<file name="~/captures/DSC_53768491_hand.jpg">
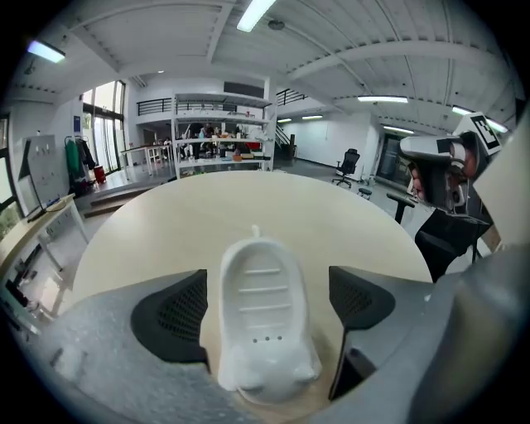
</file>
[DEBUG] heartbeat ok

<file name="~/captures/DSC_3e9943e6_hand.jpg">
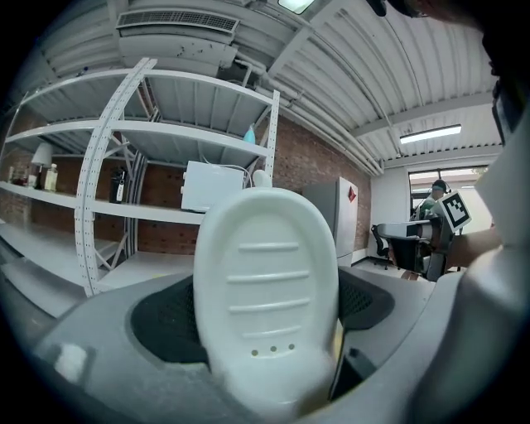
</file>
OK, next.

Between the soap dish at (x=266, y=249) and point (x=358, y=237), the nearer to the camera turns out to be the soap dish at (x=266, y=249).
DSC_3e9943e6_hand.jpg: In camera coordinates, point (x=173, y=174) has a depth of 100 centimeters.
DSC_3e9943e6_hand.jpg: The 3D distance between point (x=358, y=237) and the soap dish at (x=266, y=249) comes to 362 centimeters.
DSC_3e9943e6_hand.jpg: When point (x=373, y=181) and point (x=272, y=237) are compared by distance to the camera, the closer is point (x=272, y=237).
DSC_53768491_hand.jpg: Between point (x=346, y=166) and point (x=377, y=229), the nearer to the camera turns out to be point (x=377, y=229).
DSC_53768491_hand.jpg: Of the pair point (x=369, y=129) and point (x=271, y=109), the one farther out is point (x=369, y=129).
